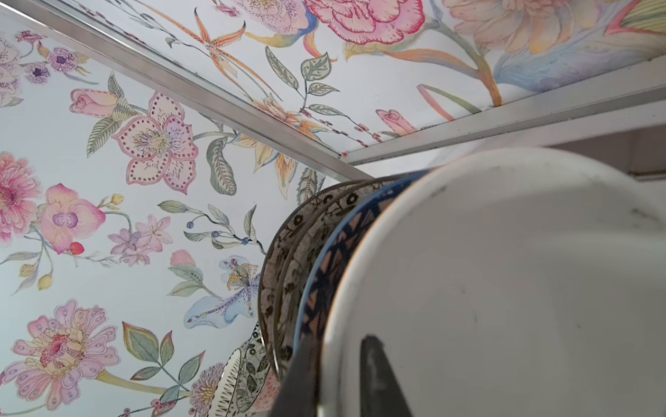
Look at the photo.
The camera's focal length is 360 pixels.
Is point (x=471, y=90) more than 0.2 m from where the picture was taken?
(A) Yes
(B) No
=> A
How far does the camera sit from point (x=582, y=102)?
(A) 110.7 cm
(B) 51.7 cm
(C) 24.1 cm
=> C
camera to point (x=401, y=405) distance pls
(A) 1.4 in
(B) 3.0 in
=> B
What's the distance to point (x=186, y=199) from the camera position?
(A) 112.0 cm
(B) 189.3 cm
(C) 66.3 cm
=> C
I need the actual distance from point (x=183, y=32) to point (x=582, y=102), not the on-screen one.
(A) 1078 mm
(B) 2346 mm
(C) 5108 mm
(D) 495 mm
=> D
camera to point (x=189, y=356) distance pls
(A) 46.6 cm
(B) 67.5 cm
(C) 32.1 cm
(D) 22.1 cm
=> B
